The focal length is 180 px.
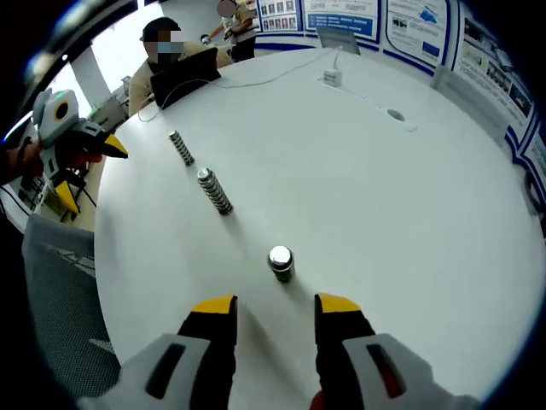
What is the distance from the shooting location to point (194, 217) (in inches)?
7.29

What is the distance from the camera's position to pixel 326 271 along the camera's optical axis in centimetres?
14.4

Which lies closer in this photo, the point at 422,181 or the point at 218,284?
the point at 218,284

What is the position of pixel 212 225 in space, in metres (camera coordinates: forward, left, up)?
(0.177, 0.066, -0.015)

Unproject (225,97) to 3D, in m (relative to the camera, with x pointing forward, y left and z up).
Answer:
(0.344, 0.118, 0.263)

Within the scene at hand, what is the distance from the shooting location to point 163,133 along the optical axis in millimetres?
304

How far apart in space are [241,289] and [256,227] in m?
0.060

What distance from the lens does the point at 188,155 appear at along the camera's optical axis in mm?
219

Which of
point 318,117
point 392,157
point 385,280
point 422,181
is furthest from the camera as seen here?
point 318,117

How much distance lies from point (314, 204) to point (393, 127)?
223mm

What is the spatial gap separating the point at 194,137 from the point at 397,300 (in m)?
0.360

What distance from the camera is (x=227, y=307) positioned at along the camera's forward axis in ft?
0.291

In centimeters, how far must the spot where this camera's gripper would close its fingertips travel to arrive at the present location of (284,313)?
2.1

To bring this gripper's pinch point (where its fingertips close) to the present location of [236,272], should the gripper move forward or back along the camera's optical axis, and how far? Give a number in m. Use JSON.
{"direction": "forward", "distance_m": 0.026}

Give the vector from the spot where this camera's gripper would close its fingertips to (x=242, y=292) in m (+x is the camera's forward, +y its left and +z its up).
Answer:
(0.016, 0.033, -0.008)

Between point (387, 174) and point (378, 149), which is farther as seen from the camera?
point (378, 149)

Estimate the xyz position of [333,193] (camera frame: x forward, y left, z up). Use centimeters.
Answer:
(18.2, -6.0, 1.9)

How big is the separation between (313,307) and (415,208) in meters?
0.157

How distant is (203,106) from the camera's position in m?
0.338

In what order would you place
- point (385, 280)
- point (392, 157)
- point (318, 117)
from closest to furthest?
point (385, 280)
point (392, 157)
point (318, 117)

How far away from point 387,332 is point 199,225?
212mm

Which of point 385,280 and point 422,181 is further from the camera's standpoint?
point 422,181

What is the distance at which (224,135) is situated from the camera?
258 millimetres

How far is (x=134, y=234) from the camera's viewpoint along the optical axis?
183mm

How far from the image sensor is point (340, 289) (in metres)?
0.134

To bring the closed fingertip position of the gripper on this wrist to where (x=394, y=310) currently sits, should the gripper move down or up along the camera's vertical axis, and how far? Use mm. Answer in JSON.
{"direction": "down", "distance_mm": 25}

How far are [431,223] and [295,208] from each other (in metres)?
0.162
